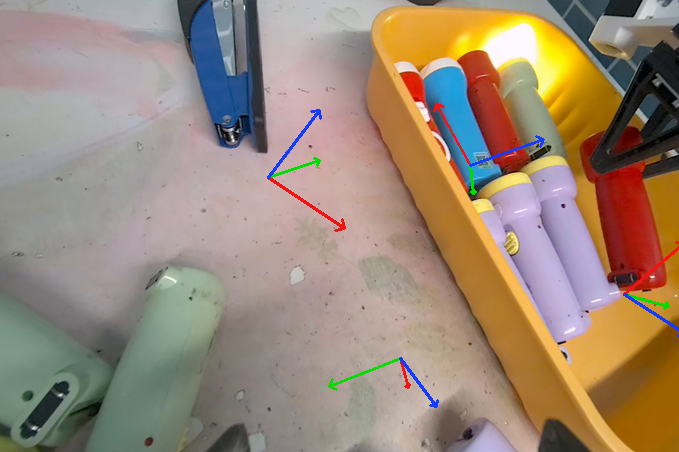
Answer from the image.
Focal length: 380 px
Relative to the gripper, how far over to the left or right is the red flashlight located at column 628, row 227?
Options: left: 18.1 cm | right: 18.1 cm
right: 18.1 cm
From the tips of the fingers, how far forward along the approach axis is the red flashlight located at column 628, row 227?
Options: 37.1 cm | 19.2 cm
19.2 cm
